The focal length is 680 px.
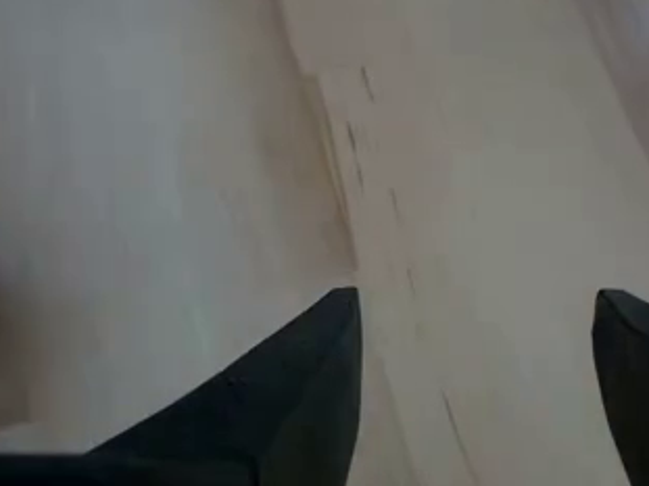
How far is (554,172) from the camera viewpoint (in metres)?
0.224

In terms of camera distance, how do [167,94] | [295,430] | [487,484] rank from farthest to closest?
[167,94] > [487,484] > [295,430]

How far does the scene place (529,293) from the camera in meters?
0.207

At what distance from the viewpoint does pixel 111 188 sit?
21.6cm

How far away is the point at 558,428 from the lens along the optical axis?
193 mm

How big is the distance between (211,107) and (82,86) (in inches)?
1.63

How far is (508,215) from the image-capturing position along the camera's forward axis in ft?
0.713

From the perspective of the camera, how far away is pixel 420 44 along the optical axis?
9.52 inches

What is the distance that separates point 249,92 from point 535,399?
0.134 meters

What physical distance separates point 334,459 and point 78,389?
0.126 m

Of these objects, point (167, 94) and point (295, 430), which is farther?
point (167, 94)

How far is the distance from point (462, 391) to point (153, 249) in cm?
9.9

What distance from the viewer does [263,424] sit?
66 mm

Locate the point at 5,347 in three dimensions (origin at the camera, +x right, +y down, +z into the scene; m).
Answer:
(-0.084, 0.027, 0.197)

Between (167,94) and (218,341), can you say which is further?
(167,94)

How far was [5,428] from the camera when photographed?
0.190 metres

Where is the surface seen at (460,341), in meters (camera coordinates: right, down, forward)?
(0.041, 0.029, 0.202)

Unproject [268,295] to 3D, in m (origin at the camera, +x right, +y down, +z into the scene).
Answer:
(-0.015, 0.015, 0.205)

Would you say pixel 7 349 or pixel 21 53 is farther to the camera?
pixel 21 53

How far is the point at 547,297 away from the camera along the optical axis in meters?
0.207

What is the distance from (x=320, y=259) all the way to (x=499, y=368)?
63 millimetres

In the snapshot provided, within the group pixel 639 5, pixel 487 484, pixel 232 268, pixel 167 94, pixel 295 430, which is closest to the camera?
pixel 295 430

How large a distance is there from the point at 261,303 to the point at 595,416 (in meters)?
0.104
